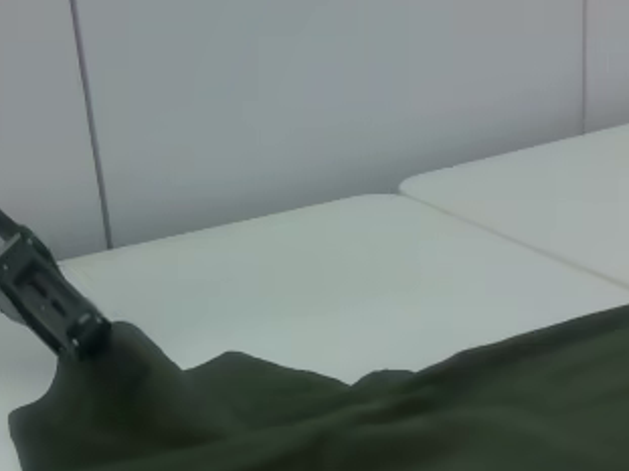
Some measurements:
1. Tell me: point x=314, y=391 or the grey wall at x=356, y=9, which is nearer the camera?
point x=314, y=391
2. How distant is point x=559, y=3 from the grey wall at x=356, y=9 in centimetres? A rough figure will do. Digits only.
17
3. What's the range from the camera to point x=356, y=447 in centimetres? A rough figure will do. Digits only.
51
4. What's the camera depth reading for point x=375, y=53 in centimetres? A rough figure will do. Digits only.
90
